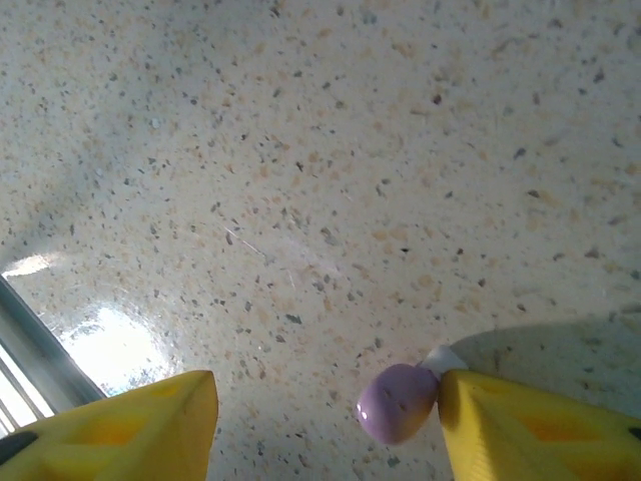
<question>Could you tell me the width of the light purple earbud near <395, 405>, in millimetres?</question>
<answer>15 mm</answer>
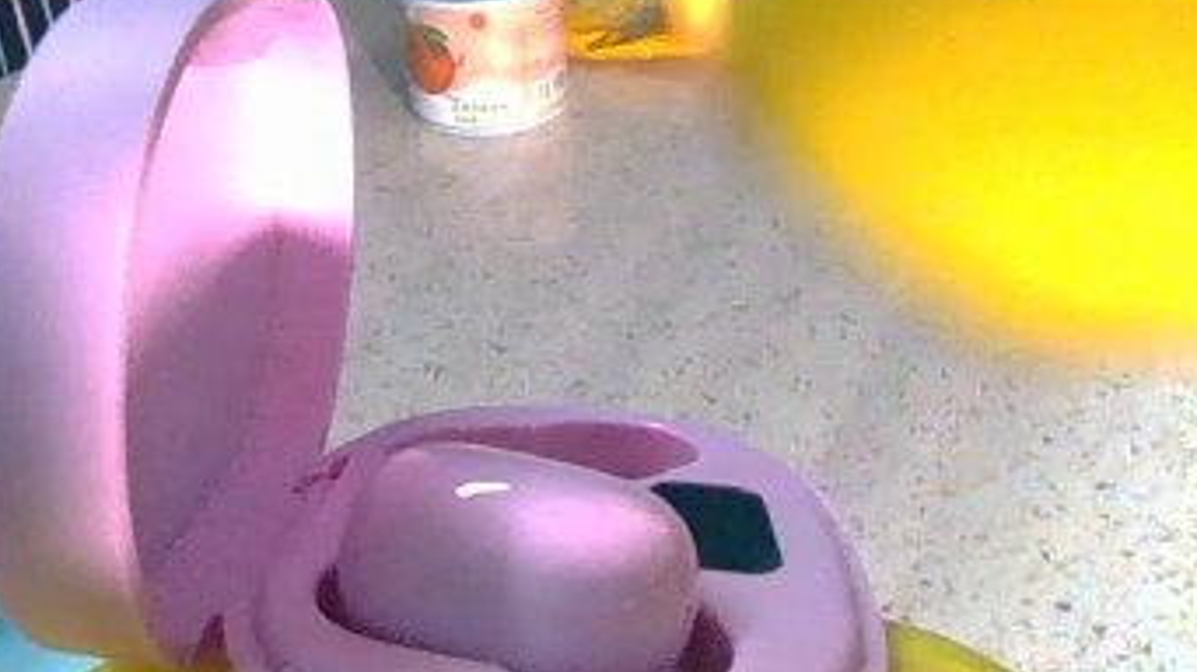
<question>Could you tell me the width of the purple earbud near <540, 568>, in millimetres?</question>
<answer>12 mm</answer>
